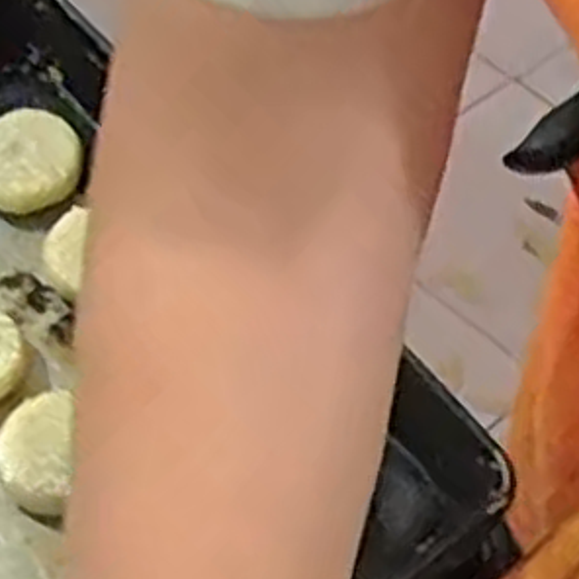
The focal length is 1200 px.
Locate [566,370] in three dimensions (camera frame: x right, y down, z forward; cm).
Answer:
(13.4, 4.0, 58.1)

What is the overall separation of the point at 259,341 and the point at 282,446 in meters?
0.028

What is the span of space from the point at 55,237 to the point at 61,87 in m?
0.122

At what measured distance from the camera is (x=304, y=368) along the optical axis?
0.304m

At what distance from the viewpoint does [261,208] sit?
0.289 meters

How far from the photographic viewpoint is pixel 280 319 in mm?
299

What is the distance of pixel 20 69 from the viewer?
0.701 metres

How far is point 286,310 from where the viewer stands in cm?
29.9

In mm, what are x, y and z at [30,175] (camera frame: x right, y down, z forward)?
(-138, -60, 653)

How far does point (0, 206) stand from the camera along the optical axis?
65.3cm

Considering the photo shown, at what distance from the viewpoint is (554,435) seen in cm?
58.7

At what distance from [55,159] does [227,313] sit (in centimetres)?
39.2

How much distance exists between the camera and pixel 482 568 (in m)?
0.612

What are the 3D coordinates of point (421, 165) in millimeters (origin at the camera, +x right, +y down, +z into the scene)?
(33, -31, 307)

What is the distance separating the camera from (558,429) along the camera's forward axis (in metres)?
0.587
